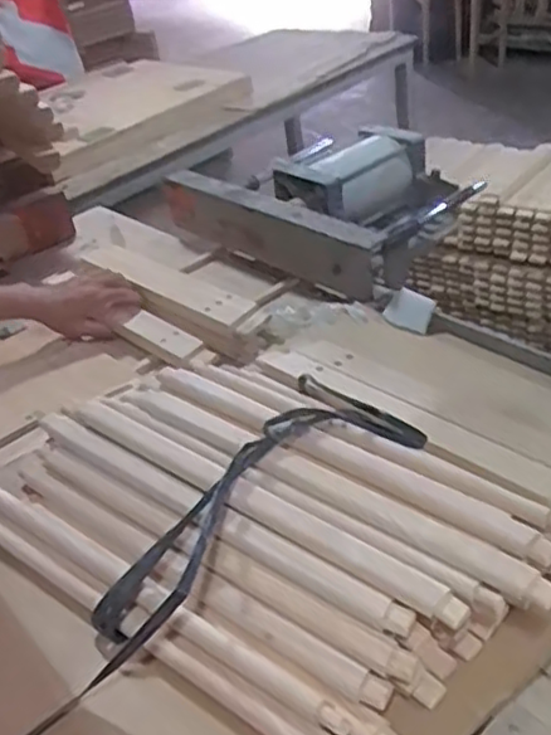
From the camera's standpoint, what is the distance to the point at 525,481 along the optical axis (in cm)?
76.5

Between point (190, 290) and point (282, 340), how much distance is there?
1.035 ft

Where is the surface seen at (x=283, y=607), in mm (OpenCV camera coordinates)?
(7, 191, 633)

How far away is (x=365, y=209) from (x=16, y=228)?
63.7 centimetres

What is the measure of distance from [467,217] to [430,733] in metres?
1.627

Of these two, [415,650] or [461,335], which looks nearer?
[415,650]

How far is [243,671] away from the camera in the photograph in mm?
604

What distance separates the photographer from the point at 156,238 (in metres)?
1.501

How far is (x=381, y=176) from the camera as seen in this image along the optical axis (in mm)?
1390

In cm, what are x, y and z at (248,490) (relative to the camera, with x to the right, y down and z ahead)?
(-2.4, 10.7, 68.7)

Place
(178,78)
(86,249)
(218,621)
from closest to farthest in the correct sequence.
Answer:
(218,621) < (86,249) < (178,78)

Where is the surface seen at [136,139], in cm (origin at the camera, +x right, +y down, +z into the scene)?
(-36.5, -60.0, 204.9)

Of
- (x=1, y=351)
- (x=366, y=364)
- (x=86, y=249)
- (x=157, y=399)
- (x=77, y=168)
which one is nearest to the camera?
(x=157, y=399)

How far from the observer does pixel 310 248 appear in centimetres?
135.0

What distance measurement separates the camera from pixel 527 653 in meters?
0.642

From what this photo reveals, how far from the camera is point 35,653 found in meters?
0.696

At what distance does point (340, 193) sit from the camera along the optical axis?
130.5cm

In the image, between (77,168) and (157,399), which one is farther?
(77,168)

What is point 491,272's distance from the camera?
2.102m

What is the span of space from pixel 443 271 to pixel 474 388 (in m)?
1.286

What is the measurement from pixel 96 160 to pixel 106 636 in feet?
5.094

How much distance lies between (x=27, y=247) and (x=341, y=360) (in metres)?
0.733

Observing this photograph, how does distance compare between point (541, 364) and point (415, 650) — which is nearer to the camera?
point (415, 650)
